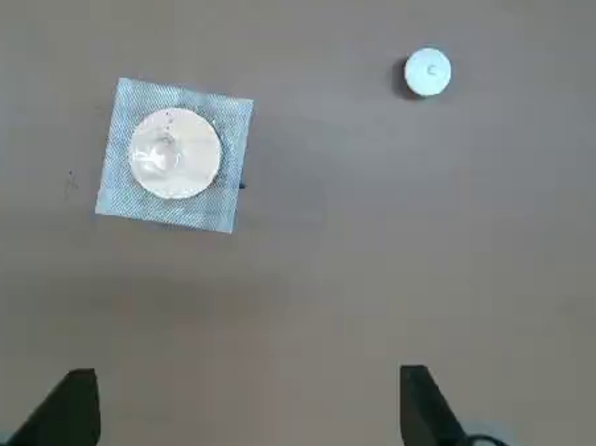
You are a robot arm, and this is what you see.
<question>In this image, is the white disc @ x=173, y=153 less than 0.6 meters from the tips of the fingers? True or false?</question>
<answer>True</answer>
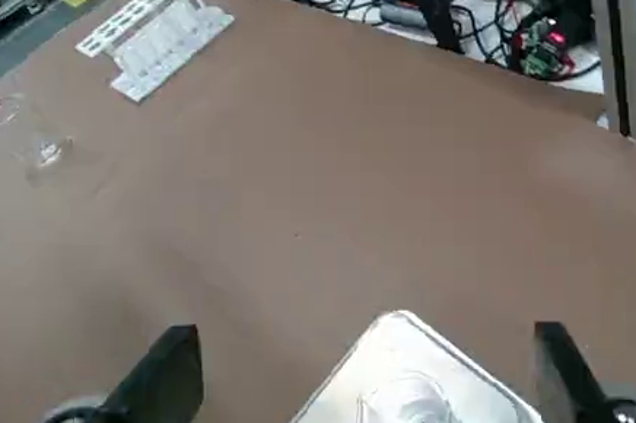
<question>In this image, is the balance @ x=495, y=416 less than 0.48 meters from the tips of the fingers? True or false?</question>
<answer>True</answer>
